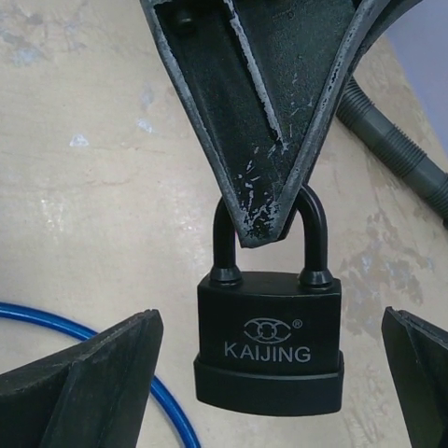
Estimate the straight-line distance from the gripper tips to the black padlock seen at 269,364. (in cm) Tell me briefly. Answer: The black padlock seen at 269,364 sits 1.3 centimetres from the gripper's fingertips.
